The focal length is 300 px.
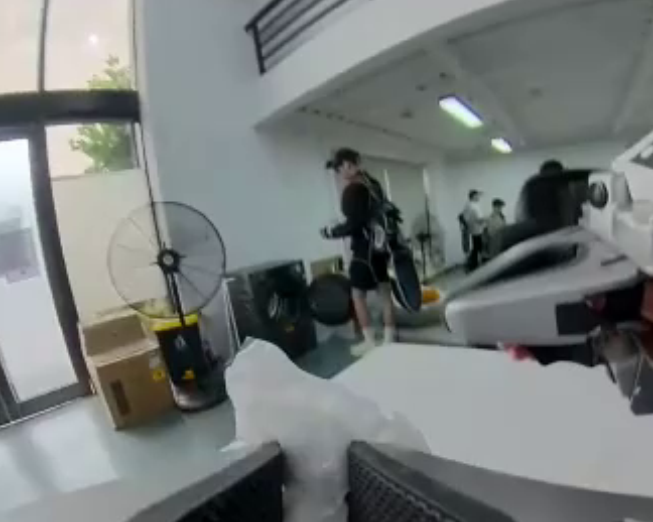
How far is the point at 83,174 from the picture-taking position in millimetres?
2309

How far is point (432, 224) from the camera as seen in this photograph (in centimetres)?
645.2

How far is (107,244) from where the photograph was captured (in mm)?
2457

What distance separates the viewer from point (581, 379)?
1.458 ft

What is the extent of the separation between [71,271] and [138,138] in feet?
4.75

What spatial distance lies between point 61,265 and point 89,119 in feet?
4.54

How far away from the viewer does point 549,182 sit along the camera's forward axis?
31.73 inches

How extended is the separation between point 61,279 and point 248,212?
6.486ft

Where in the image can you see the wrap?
(291, 412)

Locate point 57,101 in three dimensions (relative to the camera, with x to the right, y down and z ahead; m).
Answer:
(-2.404, -1.527, 2.065)

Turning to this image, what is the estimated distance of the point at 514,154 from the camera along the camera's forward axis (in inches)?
223.52

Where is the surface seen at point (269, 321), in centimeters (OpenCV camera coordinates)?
(-50.5, 52.9, 259.9)

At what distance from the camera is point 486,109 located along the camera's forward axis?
4.12 m

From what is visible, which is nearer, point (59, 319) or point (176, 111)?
point (59, 319)

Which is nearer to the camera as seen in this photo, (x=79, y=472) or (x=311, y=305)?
(x=79, y=472)

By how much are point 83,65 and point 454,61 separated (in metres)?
3.59

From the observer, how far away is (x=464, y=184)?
21.213 feet
